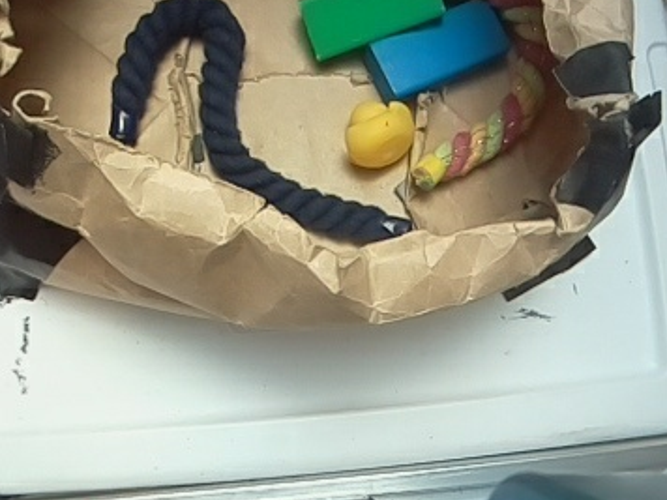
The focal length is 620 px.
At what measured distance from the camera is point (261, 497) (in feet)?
0.930

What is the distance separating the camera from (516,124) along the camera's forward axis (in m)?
0.312

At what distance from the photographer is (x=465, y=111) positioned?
1.046 ft

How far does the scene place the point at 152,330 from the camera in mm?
287

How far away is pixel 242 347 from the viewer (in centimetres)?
29.3

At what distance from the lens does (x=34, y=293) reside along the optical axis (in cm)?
28.0

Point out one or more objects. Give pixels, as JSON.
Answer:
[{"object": "white platform", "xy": [218, 397]}]

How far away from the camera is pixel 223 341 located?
29.1 cm
